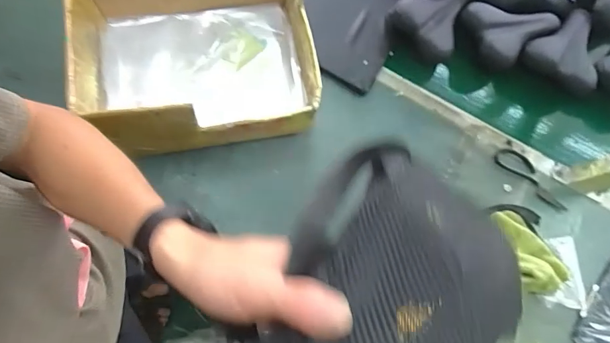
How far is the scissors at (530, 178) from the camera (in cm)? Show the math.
Edges: (494, 152), (566, 208)
Actual size across the view ≈ 19.2 cm
Apparent size = √((566 - 494)² + (208 - 152)²) = 91 px
Focal length ≈ 400 px
Distance from the camera = focal length · actual size / apparent size = 400 · 19.2 / 91 = 84.4 cm
